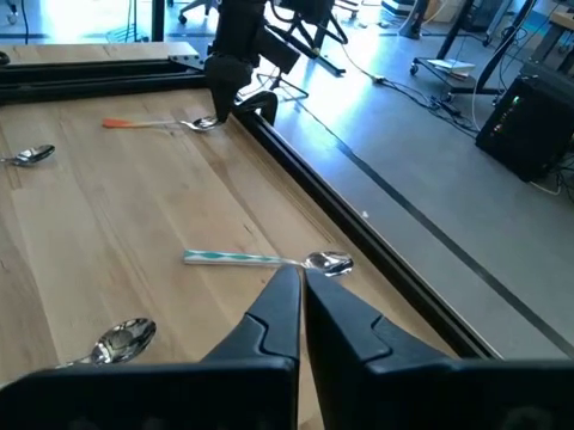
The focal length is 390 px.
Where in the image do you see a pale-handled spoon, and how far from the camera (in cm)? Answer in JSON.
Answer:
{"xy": [266, 259], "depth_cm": 41.7}

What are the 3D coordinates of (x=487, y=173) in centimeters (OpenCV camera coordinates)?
(133.5, -27.6, 264.0)

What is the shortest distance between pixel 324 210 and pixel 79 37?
2818mm

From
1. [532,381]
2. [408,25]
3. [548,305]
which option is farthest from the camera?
[408,25]

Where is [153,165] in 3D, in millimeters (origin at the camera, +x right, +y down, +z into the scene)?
(-168, -62, 484)

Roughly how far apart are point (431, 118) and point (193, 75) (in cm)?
279.9

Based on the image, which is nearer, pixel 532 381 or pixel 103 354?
pixel 532 381

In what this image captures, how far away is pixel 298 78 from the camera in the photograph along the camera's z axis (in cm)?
306.8

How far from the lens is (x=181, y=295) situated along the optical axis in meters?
0.360

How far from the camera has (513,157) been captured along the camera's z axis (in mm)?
2732

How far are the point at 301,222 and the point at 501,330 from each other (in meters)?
1.555

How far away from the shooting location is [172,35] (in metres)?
3.069

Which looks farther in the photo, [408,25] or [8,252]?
[408,25]

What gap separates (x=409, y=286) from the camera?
0.425 m

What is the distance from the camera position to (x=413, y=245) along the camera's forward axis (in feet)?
6.310

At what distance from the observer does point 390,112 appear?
2982mm

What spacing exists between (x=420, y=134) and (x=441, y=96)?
80.9 cm

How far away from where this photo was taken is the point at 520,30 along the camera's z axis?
3.347 m
